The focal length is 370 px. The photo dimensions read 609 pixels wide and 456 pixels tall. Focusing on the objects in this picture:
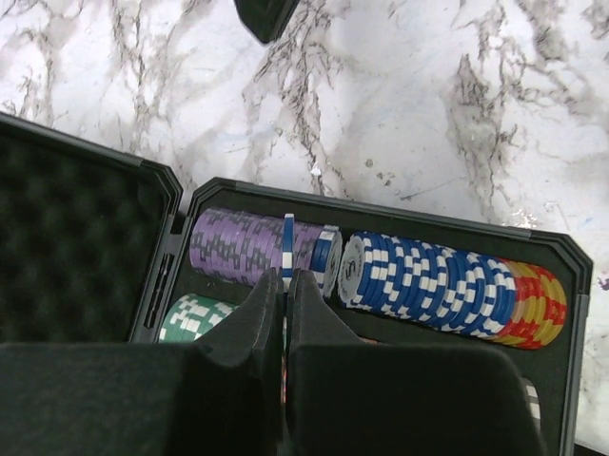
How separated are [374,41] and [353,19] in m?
0.027

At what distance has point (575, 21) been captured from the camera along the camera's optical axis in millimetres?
245

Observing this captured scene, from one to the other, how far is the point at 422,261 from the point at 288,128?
154 mm

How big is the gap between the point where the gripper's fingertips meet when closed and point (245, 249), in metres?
0.048

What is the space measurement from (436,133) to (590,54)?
108 mm

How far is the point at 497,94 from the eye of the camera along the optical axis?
246 millimetres

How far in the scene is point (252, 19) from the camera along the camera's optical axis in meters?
0.118

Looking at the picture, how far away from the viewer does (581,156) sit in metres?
0.226

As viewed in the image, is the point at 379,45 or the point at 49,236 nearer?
the point at 49,236

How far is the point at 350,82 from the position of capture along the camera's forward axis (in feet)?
0.898

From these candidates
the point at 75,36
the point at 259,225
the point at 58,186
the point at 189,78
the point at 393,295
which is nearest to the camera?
the point at 393,295

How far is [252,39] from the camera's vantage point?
0.994ft

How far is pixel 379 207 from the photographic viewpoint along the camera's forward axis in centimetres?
19.5

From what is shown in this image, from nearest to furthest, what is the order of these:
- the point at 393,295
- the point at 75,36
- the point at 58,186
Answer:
the point at 393,295 < the point at 58,186 < the point at 75,36

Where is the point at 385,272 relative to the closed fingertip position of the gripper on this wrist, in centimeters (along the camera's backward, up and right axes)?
(-2.5, 0.0, 4.3)

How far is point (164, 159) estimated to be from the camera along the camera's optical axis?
297 millimetres

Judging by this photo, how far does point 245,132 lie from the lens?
11.23 inches

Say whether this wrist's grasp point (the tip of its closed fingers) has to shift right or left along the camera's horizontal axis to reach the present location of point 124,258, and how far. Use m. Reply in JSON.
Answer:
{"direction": "left", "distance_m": 0.105}

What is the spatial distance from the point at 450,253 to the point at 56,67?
38.8cm

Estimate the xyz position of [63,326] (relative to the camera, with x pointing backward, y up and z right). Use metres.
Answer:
(-0.211, -0.054, -0.140)

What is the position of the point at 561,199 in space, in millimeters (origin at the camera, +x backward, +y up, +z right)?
(-223, 20, 154)

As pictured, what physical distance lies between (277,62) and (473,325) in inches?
9.36

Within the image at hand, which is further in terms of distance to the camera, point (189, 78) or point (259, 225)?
point (189, 78)

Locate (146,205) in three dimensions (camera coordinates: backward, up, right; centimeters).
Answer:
(-23.2, 1.7, -10.1)

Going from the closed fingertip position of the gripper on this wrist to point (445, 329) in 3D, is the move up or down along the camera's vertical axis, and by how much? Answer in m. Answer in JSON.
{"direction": "down", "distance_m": 0.026}

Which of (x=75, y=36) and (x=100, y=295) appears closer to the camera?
(x=100, y=295)

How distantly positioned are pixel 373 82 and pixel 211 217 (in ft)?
0.516
